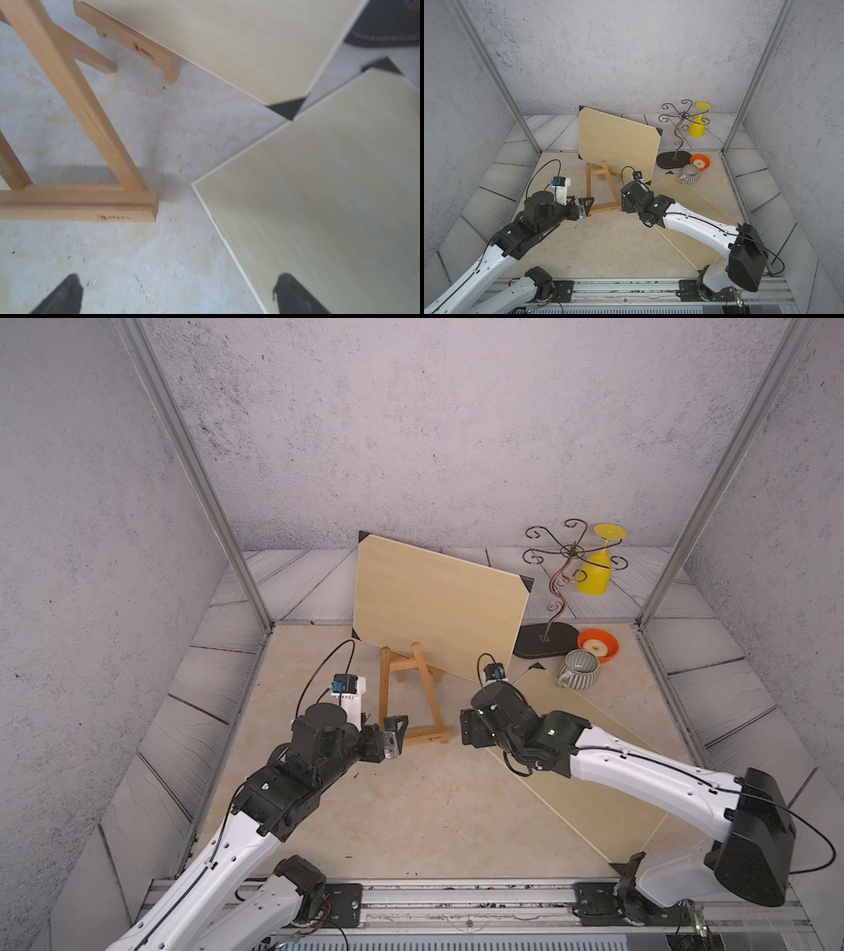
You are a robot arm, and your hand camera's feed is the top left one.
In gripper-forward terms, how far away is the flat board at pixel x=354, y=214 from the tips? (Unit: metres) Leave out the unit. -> 0.133
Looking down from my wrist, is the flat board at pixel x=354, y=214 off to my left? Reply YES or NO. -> NO
